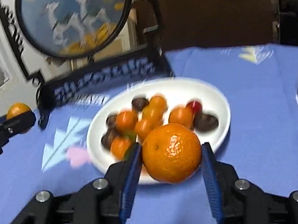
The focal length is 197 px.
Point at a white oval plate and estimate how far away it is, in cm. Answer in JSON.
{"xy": [215, 102], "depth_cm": 35.3}
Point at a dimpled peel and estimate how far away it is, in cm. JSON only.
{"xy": [172, 153], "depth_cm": 10.8}
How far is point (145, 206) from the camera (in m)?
0.237
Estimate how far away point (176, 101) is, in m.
0.406
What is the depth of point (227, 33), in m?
1.064
